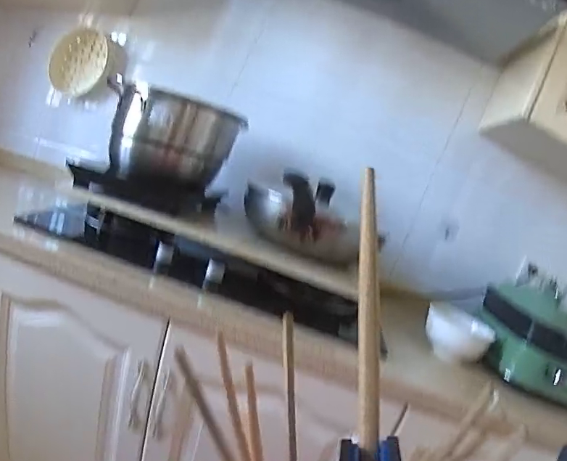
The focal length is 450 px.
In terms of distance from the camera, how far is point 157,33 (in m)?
1.219

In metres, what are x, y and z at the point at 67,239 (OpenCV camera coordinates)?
(-0.402, -0.005, 0.764)

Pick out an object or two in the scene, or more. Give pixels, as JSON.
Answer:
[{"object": "thin wooden chopstick", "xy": [369, 320]}]

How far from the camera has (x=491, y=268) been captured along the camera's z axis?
1.158 m

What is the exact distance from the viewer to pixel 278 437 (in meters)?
0.674

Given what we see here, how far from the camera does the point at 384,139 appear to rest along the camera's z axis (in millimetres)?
1167

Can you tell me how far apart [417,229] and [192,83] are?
75.5 centimetres

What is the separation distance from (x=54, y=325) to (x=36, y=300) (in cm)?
5.7

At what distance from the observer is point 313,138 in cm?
119.1

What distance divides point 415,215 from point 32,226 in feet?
3.046

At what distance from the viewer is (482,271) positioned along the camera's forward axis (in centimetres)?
116.1

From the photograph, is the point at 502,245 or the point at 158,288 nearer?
the point at 158,288

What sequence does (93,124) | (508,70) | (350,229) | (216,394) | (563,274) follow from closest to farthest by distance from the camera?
(216,394), (350,229), (508,70), (563,274), (93,124)

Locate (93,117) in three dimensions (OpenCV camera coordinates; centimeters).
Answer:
(-59.1, -37.2, 127.3)

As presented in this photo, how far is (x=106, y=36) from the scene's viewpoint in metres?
1.193

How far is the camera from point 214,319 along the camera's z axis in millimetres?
663

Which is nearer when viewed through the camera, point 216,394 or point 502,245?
point 216,394

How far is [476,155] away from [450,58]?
0.288 meters
